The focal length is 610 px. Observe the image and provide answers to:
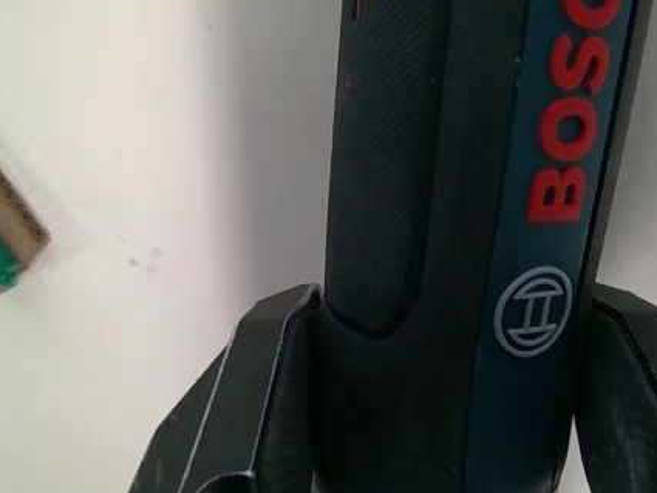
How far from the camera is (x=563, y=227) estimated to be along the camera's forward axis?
0.067 metres

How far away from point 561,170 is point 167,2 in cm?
9.6

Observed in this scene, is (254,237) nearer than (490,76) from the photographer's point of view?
No

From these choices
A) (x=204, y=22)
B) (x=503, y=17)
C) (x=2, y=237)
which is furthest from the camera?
(x=2, y=237)

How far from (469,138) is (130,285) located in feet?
0.373

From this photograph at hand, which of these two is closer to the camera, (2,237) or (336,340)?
(336,340)

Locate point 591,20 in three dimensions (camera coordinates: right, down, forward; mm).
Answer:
(28, -24, 61)

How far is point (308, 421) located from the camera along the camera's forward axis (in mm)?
86

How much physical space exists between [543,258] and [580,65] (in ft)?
0.071

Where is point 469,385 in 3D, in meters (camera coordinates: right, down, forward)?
(0.017, 0.017, 0.071)

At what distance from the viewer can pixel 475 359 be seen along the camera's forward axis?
2.73 inches

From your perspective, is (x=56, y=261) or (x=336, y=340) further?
(x=56, y=261)

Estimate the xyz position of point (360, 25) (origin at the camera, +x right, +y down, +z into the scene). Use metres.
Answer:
(0.004, -0.026, 0.072)

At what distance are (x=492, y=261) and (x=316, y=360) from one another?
3.2 cm

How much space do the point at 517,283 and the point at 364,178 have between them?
22mm

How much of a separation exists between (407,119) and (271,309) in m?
0.033

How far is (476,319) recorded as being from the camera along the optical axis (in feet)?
0.223

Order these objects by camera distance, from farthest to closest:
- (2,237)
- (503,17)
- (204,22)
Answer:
1. (2,237)
2. (204,22)
3. (503,17)

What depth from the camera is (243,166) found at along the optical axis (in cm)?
13.1

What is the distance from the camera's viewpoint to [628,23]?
0.208ft

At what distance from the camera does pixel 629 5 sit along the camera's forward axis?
6.3 centimetres

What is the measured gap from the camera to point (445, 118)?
0.213 feet

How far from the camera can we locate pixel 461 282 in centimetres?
6.8
